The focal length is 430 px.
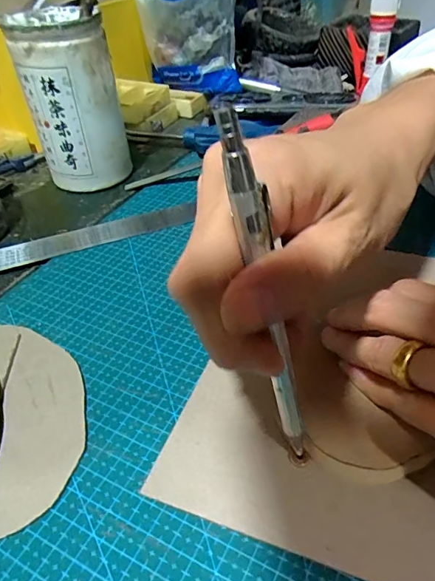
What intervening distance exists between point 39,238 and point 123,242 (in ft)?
0.219

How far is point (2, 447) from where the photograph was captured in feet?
0.654

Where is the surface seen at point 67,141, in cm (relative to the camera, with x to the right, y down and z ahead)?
(-12.2, -12.2, 35.9)

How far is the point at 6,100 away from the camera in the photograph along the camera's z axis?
1.395 feet

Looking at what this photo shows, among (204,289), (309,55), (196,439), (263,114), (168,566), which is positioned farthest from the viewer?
(309,55)

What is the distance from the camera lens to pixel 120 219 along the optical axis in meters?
0.346

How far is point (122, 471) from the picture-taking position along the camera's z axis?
189 millimetres

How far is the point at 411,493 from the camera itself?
0.559ft

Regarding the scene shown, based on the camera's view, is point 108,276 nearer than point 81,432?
No

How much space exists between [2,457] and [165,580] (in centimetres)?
9.2

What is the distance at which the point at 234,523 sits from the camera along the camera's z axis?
0.169m

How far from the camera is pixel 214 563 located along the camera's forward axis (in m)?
0.159

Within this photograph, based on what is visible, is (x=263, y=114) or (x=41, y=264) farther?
(x=263, y=114)

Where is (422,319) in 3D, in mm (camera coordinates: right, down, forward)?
(78, 11, 161)

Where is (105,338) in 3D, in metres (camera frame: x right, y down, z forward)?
(-0.064, 0.028, 0.251)

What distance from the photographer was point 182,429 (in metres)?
0.201

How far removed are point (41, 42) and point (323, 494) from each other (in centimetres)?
33.4

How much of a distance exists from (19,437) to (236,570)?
0.115 m

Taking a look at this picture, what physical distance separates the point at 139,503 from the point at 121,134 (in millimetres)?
301

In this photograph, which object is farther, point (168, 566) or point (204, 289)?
point (168, 566)

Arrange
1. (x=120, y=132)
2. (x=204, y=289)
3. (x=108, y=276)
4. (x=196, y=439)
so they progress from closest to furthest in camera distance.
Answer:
(x=204, y=289)
(x=196, y=439)
(x=108, y=276)
(x=120, y=132)

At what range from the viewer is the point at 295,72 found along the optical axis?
588 millimetres

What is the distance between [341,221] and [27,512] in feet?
0.550
